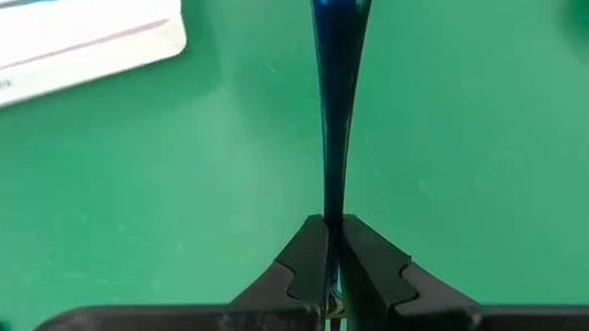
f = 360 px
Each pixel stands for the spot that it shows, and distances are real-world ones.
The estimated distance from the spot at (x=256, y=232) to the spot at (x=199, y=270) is 0.05 meters.
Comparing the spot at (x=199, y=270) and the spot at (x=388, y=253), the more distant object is the spot at (x=199, y=270).
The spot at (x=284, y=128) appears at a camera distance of 0.28 meters.
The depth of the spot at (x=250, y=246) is 0.26 meters.
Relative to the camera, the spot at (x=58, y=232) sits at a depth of 0.27 meters.
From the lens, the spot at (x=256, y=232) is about 0.26 meters away.
